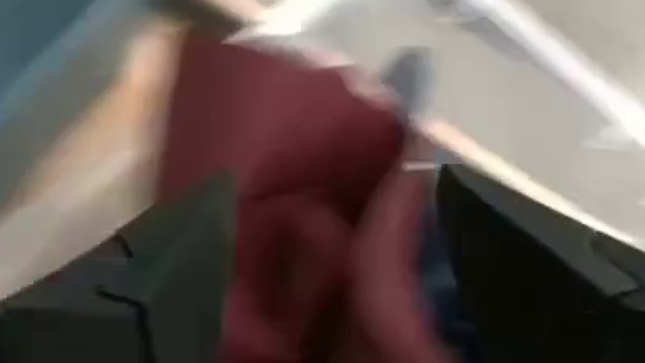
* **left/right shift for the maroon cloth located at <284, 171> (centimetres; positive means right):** -1.4
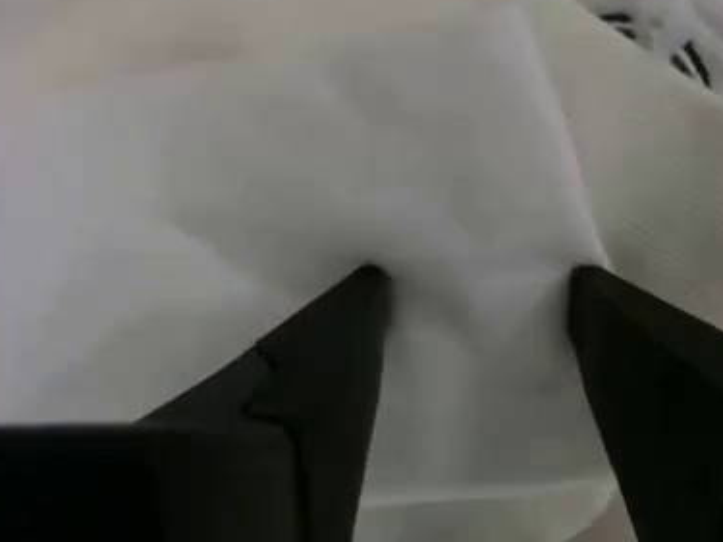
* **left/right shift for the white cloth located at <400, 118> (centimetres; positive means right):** -1.6
